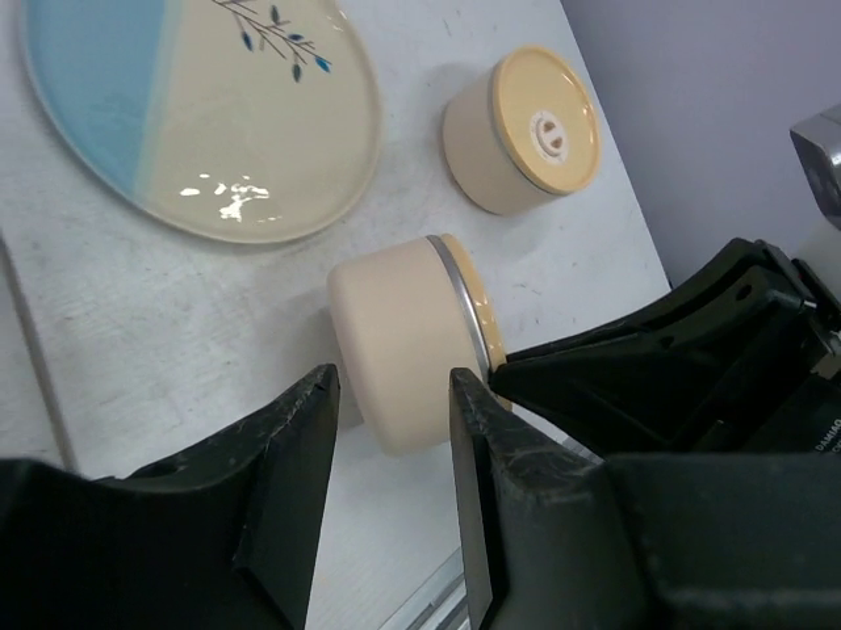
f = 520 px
To set a sponge in the same half of the image as the blue-and-white plate @ (226, 112), should the robot put it in the left or right half?
1: right
2: left
-> 2: left
If a curtain were drawn across the photo starting from the left edge, would the blue-and-white plate @ (226, 112) be hidden before the centre is?
1: no
2: yes
-> 2: yes
Gripper shoves the cream jar @ (521, 130) sideways, camera view: which way does it go, left or right?
1: right
2: left
-> 1: right
